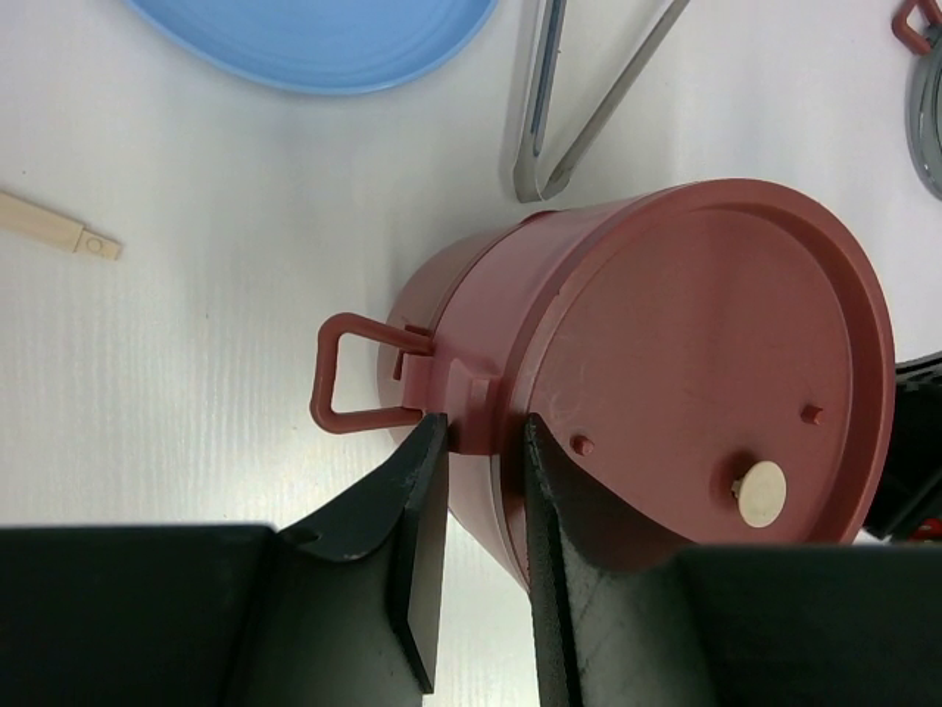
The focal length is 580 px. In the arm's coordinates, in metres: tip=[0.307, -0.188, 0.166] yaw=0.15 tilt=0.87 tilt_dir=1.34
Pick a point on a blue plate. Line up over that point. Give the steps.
Blue plate: pixel (342, 47)
Where the gripper would land: (482, 428)
Offset right in the image ≈ -0.009 m
Offset up in the image ≈ 0.152 m
Image right, in the arm's axes = (cos(yaw), sin(yaw)) = (cos(0.15), sin(0.15)) = (0.989, 0.149)
Image up, in the arm's axes = (-sin(yaw), cos(yaw)) = (-0.149, 0.989)
Move = offset right · image right + offset up · image up = -0.009 · (0.989, 0.149) + 0.152 · (-0.149, 0.989) = (-0.032, 0.149) m
Goal = tip + move = (0.307, -0.188) + (-0.032, 0.149) = (0.275, -0.039) m
Length of the move = √((-0.032)² + 0.149²) = 0.152 m
Lined up before the move (within 0.02 m)? 0.152 ≥ 0.02, so no
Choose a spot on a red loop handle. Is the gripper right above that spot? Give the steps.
Red loop handle: pixel (409, 342)
Where the gripper would land: (482, 428)
Offset right in the image ≈ -0.009 m
Offset up in the image ≈ 0.021 m
Image right, in the arm's axes = (cos(yaw), sin(yaw)) = (cos(0.15), sin(0.15)) = (0.989, 0.149)
Image up, in the arm's axes = (-sin(yaw), cos(yaw)) = (-0.149, 0.989)
Move = offset right · image right + offset up · image up = -0.009 · (0.989, 0.149) + 0.021 · (-0.149, 0.989) = (-0.012, 0.019) m
Goal = tip + move = (0.307, -0.188) + (-0.012, 0.019) = (0.295, -0.169) m
Length of the move = √((-0.012)² + 0.019²) = 0.022 m
Lined up (within 0.02 m)? 0.022 ≥ 0.02, so no
